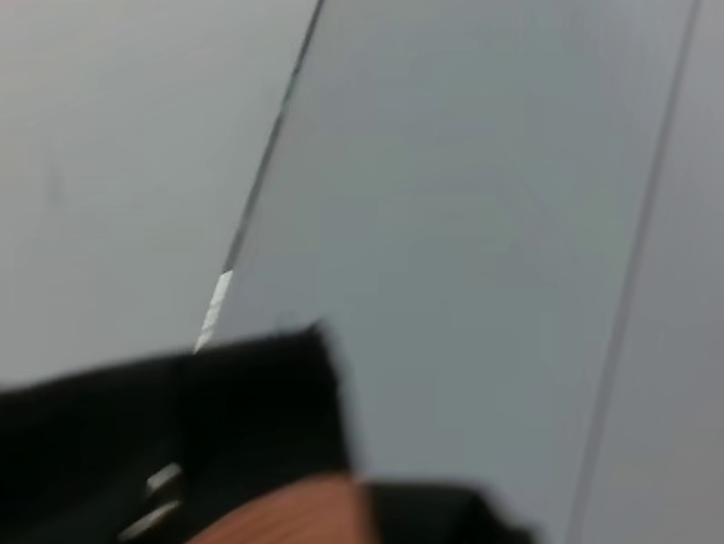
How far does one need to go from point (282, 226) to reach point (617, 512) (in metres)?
0.42

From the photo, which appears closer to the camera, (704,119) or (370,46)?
(704,119)

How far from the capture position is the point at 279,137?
1.00 metres

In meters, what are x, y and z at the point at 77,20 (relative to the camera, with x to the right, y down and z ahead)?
(-0.226, -0.200, 0.880)

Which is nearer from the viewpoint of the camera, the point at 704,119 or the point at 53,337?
the point at 704,119

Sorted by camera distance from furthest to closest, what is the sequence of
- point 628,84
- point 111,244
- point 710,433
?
point 111,244 → point 628,84 → point 710,433

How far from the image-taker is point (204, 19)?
37.90 inches

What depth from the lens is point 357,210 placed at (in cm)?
88.0

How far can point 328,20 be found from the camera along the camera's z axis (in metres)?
1.02

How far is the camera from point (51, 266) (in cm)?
87.3

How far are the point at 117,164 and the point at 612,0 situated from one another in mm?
415

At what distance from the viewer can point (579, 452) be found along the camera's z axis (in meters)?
0.66

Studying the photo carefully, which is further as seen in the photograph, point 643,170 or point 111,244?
point 111,244

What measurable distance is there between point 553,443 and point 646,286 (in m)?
0.11

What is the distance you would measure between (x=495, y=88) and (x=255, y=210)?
0.27 meters

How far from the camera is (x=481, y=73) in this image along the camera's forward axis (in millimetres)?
842

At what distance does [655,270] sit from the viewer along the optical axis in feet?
2.20

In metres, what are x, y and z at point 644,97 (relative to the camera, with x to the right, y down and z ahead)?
(0.188, -0.116, 0.727)

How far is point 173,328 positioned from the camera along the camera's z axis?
3.115ft

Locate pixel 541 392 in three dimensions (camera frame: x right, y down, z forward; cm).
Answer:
(11.2, 7.5, 69.0)

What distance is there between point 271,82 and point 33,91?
0.771 feet

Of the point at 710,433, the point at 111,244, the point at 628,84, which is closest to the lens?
the point at 710,433

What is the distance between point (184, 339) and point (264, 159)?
181 mm
